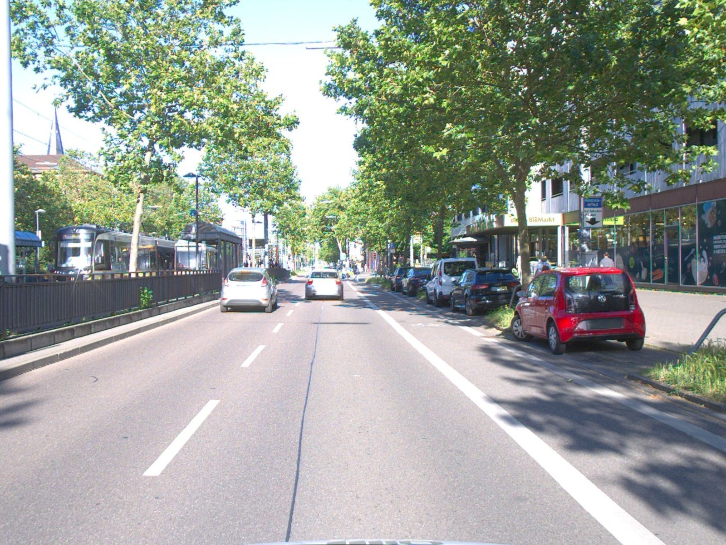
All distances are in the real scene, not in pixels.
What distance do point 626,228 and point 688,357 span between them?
36.3m

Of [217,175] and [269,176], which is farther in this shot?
[217,175]

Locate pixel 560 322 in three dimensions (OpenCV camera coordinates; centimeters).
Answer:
(348, 84, 1303)

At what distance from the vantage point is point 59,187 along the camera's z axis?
6953 cm

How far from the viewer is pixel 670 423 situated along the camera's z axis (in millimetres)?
7209

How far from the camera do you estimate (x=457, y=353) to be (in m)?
12.9

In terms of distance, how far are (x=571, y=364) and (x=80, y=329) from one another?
901 cm

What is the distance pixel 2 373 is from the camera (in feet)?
31.2

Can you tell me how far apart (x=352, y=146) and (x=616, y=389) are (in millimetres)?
12815

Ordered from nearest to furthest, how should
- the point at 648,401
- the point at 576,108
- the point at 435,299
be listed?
the point at 648,401 → the point at 576,108 → the point at 435,299

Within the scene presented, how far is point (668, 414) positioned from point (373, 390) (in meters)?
3.32

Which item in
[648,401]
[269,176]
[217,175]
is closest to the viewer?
[648,401]

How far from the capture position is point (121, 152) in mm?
21765

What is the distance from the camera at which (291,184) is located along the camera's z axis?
56.4 meters

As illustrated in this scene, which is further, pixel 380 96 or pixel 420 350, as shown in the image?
pixel 380 96

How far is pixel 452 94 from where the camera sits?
16.2 metres

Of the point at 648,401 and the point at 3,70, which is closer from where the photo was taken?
the point at 648,401

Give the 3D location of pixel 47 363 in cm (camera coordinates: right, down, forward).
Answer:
(-477, 131, 1097)

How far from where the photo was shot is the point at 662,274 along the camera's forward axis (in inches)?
1216

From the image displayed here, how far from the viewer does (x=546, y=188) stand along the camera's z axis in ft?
177

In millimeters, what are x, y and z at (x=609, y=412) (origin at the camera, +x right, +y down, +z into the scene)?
(2599, 1403, 7800)

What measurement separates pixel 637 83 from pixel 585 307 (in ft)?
13.8

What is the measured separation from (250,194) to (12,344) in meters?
44.0
